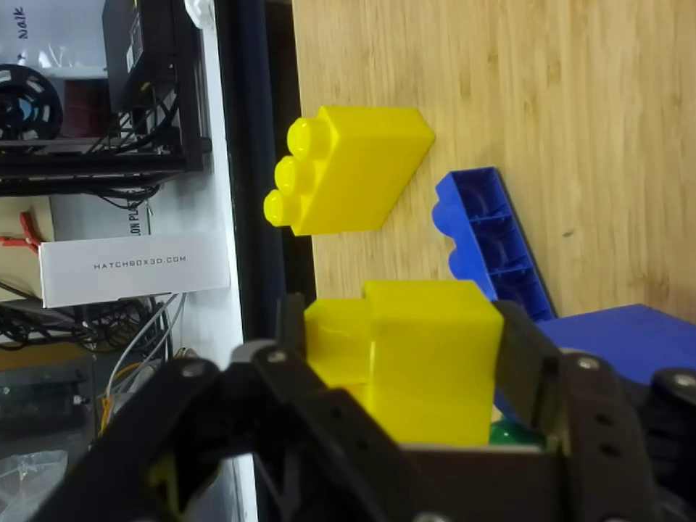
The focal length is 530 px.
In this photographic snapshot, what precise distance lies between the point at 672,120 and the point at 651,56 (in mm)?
31

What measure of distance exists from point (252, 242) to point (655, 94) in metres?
0.492

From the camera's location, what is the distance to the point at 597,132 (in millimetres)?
277

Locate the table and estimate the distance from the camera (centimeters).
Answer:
(604, 130), 27.4 centimeters

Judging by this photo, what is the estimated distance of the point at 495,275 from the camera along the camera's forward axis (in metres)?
0.304

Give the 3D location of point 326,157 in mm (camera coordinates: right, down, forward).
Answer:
(-15, -69, 353)

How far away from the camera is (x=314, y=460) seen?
3.61 inches

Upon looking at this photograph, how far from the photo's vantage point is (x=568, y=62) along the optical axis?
28.5 cm

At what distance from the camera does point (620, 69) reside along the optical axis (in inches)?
10.35

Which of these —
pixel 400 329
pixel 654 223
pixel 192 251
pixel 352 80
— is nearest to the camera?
pixel 400 329

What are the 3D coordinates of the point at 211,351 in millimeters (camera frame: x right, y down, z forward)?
(-209, 139, 799)

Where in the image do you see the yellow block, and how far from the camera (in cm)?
(426, 359), 15.7 cm

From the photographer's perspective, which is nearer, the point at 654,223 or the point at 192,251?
the point at 654,223

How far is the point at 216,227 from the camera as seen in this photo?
2.357ft

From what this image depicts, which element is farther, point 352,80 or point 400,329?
point 352,80

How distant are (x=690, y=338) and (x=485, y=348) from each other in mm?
122

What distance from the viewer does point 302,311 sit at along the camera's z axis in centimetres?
15.0

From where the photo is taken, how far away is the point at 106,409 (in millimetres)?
758

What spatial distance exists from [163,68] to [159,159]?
0.451ft
